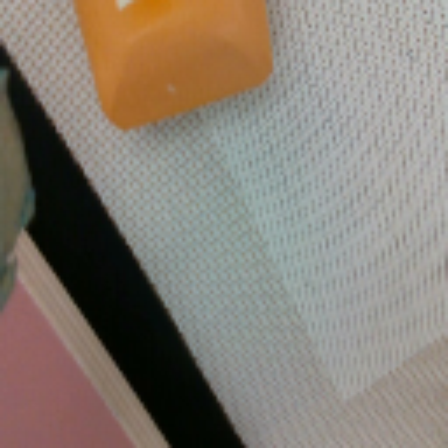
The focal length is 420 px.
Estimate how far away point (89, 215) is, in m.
0.15
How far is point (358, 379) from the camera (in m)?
0.17
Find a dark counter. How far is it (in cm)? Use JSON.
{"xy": [106, 281], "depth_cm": 15.4}
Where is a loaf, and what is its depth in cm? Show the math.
Location: (173, 54)
Edges: (92, 64), (271, 64)
Span in pixels = 271 - 92 = 179 px
Actual span ≈ 5.0 cm
Distance from the camera = focal length · actual span / span in pixels = 420 · 5.0 / 179 = 11.7 cm
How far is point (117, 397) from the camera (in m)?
0.15
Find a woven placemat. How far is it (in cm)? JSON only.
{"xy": [334, 229], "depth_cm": 14.9}
